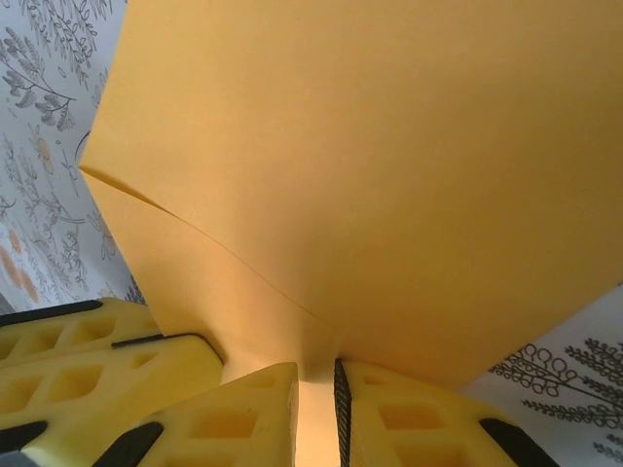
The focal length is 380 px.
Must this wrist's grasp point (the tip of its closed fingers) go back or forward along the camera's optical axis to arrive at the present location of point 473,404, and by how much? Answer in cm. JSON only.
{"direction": "back", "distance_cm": 2.7}

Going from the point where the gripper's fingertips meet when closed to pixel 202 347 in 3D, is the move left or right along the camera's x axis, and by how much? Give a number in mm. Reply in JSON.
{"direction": "left", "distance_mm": 30}

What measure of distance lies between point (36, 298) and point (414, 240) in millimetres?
326

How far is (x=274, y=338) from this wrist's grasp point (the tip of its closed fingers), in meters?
0.015

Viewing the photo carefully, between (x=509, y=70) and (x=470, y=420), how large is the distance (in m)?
0.054

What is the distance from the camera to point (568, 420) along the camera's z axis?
0.069 metres

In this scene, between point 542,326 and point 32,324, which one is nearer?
point 542,326

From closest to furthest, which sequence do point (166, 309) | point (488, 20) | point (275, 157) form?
point (488, 20)
point (275, 157)
point (166, 309)

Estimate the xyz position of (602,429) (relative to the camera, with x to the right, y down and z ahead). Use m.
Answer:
(0.050, 0.034, 0.066)

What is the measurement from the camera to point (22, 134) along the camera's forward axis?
195 millimetres

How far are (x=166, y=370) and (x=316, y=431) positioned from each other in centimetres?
4.6

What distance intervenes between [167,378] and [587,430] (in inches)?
3.39

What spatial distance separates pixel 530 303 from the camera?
0.065 metres

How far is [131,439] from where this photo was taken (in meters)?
0.058

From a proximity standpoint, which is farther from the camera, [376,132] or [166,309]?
[166,309]

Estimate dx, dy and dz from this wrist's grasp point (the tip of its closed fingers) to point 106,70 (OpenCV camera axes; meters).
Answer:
(-0.071, -0.090, 0.034)

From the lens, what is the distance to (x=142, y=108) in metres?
0.075

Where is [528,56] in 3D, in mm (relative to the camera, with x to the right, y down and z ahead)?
(29, -24, 51)

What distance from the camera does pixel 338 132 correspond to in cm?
6.8

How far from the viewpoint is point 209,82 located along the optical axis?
0.072m

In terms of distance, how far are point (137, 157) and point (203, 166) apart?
1.4 centimetres

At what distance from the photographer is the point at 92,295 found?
0.208 metres

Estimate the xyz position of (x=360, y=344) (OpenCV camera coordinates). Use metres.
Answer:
(0.010, 0.025, 0.085)

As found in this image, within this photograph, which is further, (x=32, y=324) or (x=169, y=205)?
(x=32, y=324)

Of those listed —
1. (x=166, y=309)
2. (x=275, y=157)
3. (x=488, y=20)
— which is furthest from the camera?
(x=166, y=309)

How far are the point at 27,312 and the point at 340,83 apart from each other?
0.364ft

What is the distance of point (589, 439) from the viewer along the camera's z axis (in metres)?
0.068
